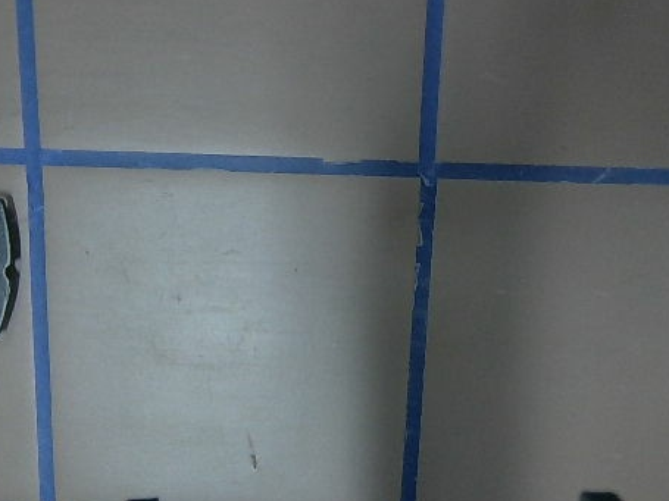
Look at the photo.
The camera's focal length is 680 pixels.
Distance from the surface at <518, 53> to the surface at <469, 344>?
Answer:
Looks like 177 mm.
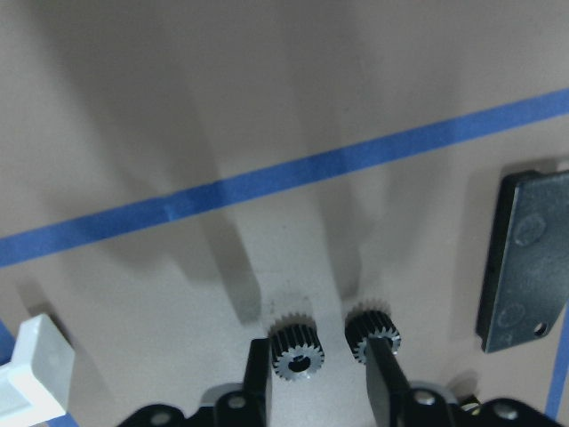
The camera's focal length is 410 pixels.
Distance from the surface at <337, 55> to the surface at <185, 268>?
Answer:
Looks like 87 mm.
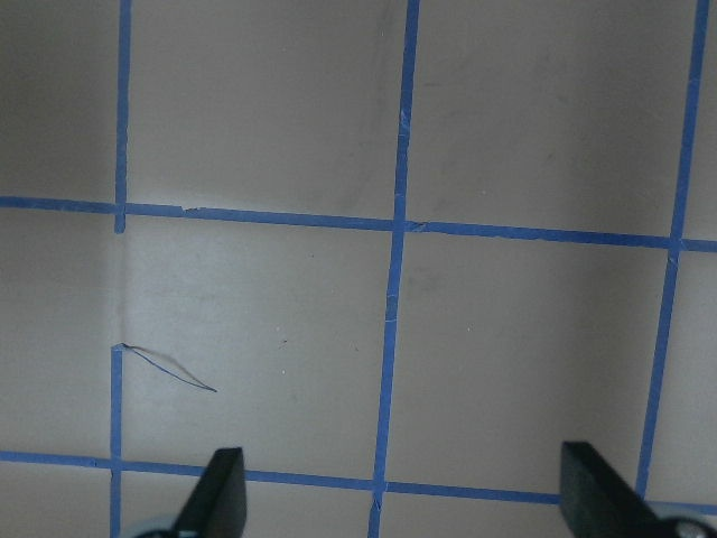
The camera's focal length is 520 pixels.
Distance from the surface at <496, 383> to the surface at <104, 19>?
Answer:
Looks like 464 mm.
